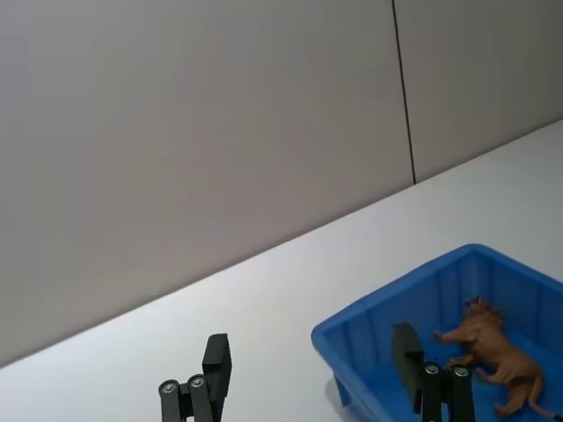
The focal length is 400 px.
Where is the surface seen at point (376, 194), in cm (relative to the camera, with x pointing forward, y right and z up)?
(62.7, 14.9, 2.6)

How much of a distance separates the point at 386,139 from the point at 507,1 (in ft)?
0.926

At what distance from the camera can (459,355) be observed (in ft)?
1.093

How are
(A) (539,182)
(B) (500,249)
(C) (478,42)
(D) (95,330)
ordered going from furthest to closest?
(C) (478,42) → (A) (539,182) → (D) (95,330) → (B) (500,249)

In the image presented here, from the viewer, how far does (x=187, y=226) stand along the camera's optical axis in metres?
0.518

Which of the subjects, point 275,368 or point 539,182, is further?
point 539,182

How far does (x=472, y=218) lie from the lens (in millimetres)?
521

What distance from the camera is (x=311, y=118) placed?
542mm

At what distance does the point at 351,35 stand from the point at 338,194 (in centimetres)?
22.2

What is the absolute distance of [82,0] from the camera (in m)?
0.404

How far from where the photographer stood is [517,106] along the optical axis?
0.678 meters

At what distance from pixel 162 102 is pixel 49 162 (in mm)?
136

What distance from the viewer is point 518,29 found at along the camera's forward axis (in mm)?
620

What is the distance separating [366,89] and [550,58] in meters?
0.365

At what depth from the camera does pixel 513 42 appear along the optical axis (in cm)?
62.6

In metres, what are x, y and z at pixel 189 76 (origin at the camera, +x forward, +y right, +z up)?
(0.463, -0.106, 0.155)

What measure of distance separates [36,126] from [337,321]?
360 mm

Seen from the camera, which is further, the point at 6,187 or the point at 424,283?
the point at 6,187

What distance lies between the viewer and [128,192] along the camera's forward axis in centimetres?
47.4

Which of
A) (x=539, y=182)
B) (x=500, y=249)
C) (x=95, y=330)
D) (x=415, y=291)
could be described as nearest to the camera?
(x=415, y=291)

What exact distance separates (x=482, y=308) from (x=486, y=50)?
18.15 inches

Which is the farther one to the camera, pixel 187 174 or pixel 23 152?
pixel 187 174

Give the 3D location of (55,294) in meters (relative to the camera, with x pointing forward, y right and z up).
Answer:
(0.477, -0.268, -0.099)
